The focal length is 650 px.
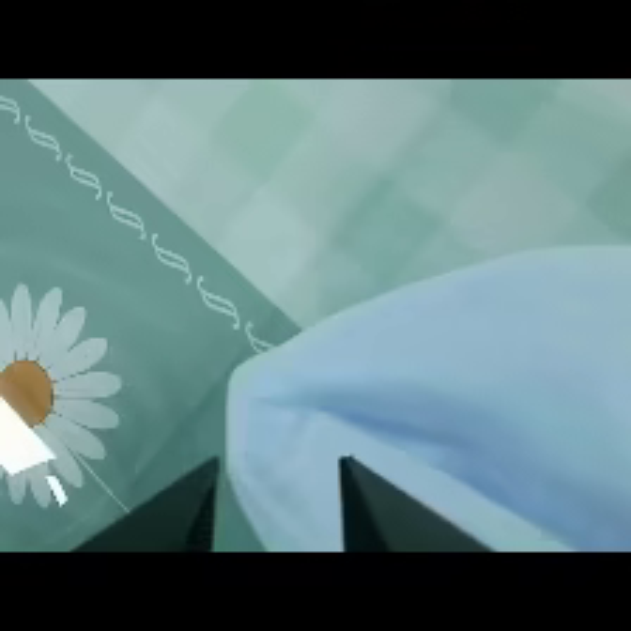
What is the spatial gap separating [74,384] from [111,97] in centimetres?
15.7

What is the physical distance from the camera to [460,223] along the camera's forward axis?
0.920ft

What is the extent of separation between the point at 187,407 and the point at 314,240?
107mm

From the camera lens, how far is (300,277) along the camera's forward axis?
1.011ft

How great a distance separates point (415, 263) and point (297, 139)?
0.084 meters

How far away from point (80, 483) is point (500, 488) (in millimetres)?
220

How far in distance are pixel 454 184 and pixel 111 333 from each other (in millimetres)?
190

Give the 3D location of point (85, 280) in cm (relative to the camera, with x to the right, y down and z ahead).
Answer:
(-10.4, -3.9, 35.7)

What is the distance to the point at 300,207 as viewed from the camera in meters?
0.309

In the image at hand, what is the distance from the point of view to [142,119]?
341 millimetres

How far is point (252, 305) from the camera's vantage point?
31.8cm

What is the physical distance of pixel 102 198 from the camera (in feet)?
1.158

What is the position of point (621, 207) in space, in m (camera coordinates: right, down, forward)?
(0.139, -0.058, 0.260)

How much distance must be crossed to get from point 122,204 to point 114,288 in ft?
0.150

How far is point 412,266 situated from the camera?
0.290 meters

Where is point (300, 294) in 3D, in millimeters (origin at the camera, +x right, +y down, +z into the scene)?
(13, -27, 308)

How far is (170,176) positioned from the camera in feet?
1.098

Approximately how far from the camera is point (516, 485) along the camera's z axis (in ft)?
0.875
